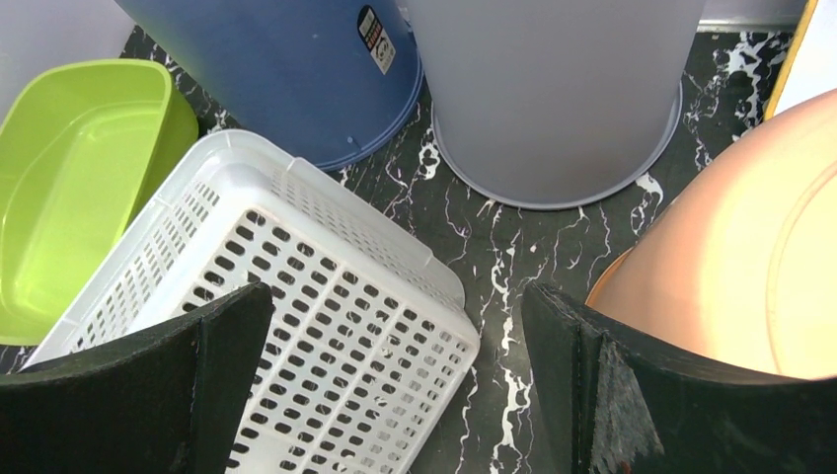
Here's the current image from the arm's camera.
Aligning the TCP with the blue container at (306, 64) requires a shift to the left.
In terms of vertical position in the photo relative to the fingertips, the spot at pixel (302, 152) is further up.
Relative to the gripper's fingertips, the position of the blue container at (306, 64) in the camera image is higher.
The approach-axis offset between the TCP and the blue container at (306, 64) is 27.5 cm.
